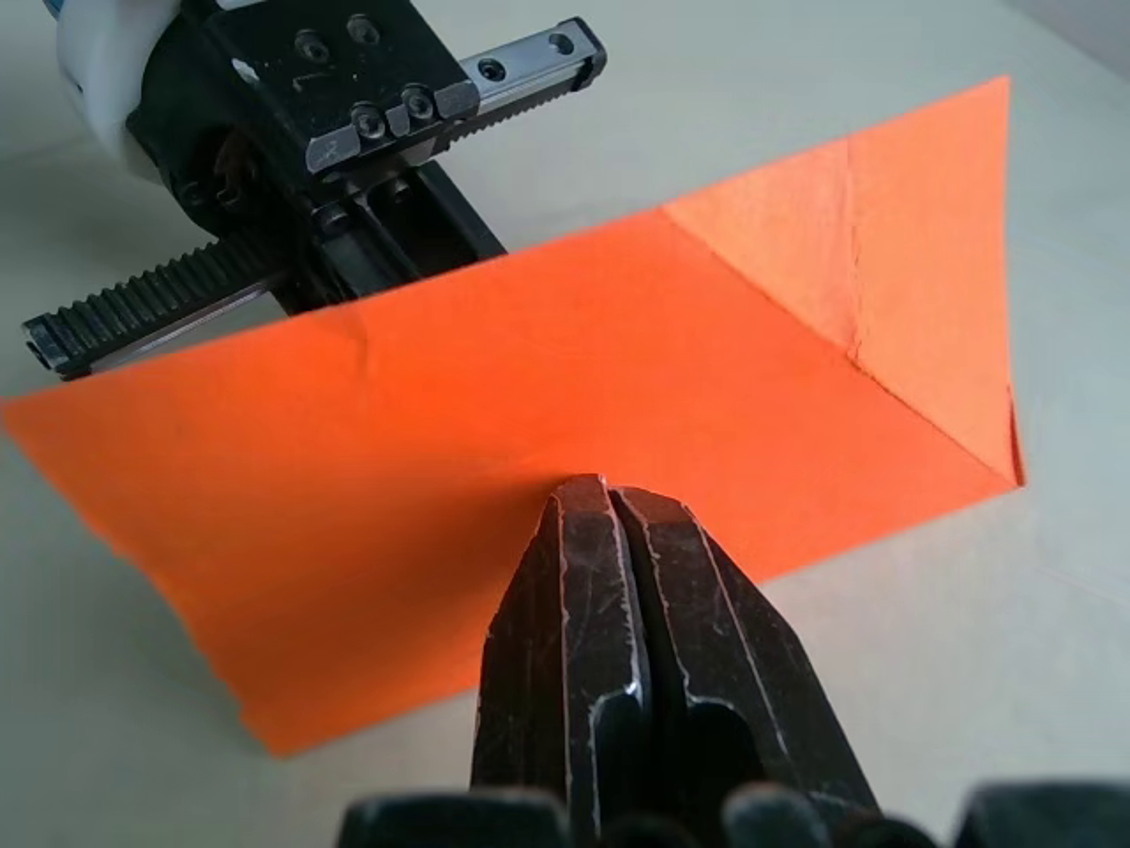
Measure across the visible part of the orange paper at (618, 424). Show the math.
Real size ≈ 15.2 cm
Endpoints: (150, 577), (1003, 299)
Size in pixels = √((1003 − 150)² + (577 − 299)²) = 897 px
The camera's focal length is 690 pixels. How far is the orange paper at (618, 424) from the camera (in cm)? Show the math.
Depth = focal length × real size ÷ size in pixels = 690 × 15.2 ÷ 897 = 11.7 cm
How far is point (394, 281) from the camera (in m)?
0.13
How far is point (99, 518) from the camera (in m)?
0.09
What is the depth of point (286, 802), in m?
0.11
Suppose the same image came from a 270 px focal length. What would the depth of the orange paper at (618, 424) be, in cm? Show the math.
Depth = focal length × real size ÷ size in pixels = 270 × 15.2 ÷ 897 = 4.6 cm
